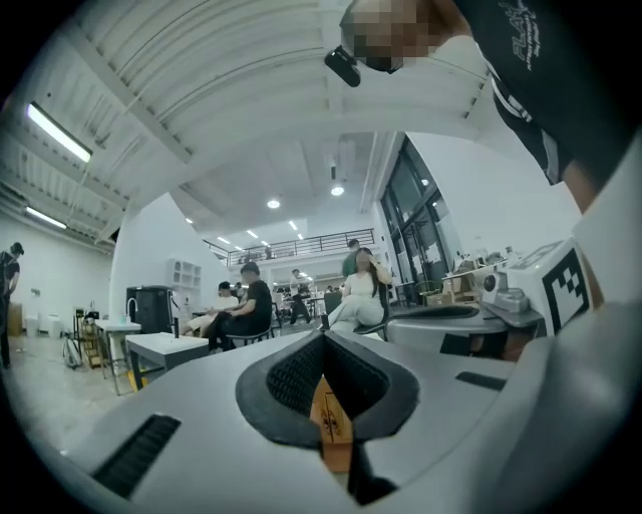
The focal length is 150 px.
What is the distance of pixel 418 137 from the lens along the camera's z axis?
2.42 metres

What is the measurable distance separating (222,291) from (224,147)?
85.50 inches

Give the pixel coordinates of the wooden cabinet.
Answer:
(331,422)

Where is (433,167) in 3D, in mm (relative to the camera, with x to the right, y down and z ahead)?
(2217, -1706, 2322)

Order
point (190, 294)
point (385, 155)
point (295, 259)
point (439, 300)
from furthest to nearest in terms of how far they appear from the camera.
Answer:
point (295, 259) > point (385, 155) > point (190, 294) > point (439, 300)

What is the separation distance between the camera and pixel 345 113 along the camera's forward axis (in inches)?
47.13

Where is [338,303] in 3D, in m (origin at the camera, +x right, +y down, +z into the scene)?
(0.281, 0.787, 2.315)

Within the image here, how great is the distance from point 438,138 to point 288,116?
104.10 inches

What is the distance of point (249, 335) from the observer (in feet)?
4.57

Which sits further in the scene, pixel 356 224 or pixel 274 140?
pixel 356 224

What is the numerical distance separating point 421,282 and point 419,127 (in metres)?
3.86

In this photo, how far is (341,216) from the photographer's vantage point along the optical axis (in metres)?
6.98

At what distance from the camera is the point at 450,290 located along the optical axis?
1964 millimetres

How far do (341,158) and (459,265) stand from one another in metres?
4.60

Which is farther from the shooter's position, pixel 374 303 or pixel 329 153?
pixel 329 153

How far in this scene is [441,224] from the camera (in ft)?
9.44

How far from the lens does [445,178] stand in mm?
2110

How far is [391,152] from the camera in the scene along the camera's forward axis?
12.237ft
